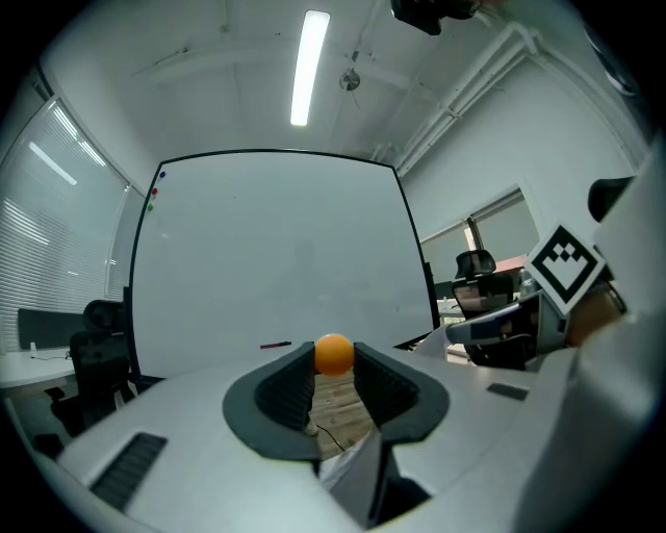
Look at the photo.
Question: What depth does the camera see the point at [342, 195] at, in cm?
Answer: That's 62.5 centimetres.

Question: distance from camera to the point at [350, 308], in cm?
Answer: Its depth is about 52.5 centimetres.

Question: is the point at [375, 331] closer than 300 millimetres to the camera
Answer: no

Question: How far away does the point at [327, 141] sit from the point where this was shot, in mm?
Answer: Depth: 2271 millimetres.

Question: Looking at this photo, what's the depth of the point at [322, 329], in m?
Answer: Somewhere near 0.483 metres.

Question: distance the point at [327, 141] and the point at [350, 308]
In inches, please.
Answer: Straight line: 113.6 inches.

